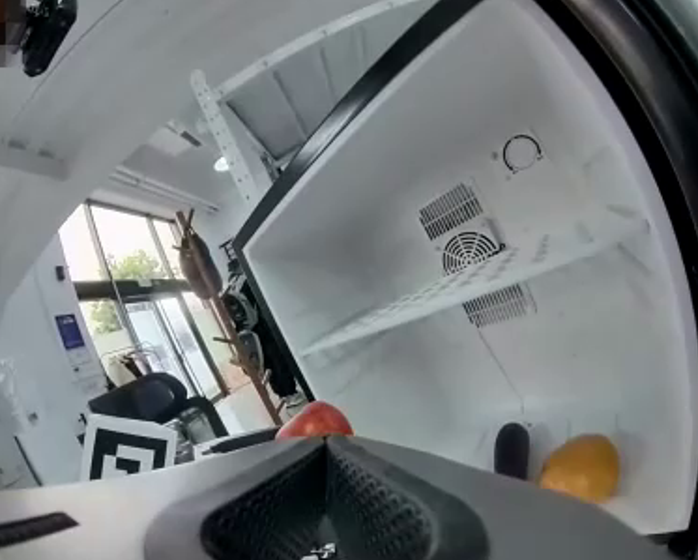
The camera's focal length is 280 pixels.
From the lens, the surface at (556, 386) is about three hundred forty millimetres away.
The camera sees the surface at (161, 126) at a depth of one thousand four hundred seventy-nine millimetres.
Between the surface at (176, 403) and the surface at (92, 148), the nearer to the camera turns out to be the surface at (176, 403).
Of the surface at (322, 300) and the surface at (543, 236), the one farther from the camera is the surface at (322, 300).
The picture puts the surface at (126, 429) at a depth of one hundred forty-one millimetres.
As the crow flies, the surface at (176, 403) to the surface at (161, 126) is one thousand six hundred eighty-one millimetres.
